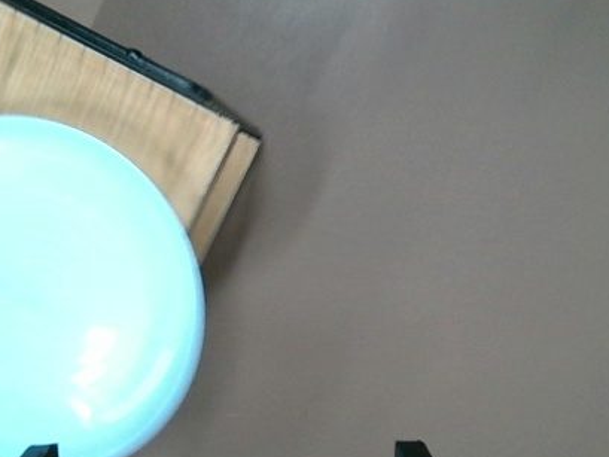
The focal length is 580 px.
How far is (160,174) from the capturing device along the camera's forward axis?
284mm

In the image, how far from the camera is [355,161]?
1.452 ft

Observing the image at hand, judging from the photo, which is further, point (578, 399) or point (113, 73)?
point (578, 399)

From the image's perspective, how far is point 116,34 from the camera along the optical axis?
43.1cm

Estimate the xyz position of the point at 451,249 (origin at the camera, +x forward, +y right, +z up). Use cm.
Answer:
(45.0, 11.2, -1.6)

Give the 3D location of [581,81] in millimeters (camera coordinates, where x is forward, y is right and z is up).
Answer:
(436, 202, 108)

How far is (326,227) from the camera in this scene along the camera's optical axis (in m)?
0.448

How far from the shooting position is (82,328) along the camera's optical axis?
0.953ft

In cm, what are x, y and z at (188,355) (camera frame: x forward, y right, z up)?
(28.1, -5.8, -6.3)

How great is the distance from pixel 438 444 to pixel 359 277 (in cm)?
15.2

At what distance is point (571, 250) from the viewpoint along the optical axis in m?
0.451

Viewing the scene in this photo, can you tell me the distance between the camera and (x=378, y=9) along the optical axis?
43.0cm

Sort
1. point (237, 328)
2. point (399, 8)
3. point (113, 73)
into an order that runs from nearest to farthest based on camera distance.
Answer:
point (113, 73) → point (399, 8) → point (237, 328)

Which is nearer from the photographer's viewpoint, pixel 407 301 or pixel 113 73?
pixel 113 73

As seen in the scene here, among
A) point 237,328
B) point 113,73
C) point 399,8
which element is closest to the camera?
point 113,73

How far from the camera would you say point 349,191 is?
17.52 inches

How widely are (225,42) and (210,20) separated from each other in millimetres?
20

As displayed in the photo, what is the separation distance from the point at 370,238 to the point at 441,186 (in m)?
0.066

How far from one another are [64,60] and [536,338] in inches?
15.28

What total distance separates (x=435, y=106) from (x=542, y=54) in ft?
0.278

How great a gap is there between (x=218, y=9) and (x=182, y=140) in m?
0.190

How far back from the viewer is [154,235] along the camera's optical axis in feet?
0.914
